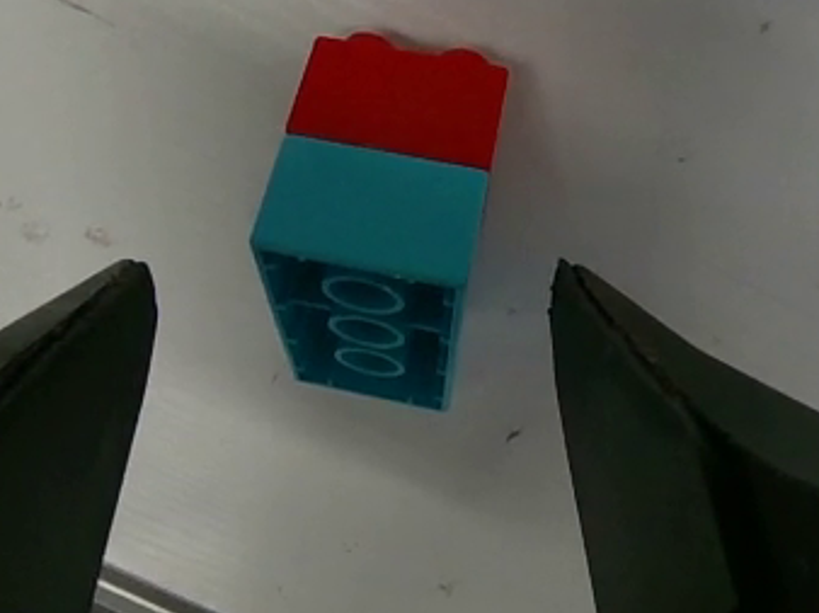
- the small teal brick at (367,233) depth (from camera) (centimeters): 14
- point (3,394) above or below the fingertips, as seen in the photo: below
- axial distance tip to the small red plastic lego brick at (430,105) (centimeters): 2
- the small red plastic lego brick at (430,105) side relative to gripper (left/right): right
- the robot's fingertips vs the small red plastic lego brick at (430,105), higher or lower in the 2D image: lower
